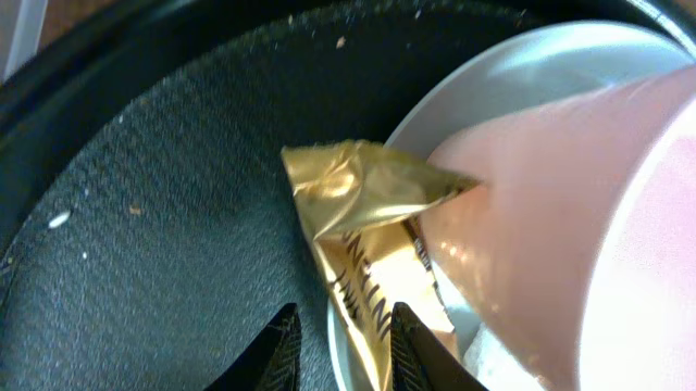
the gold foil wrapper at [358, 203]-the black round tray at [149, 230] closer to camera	the gold foil wrapper
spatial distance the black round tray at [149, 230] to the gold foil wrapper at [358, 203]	73 millimeters
